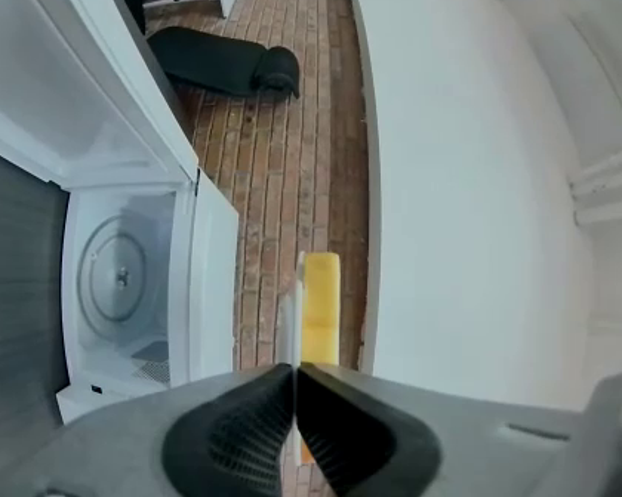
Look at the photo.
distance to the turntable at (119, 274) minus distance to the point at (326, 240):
-45 cm
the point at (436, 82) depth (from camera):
79 cm
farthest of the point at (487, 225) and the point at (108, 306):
The point at (487, 225)
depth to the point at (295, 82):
73 cm
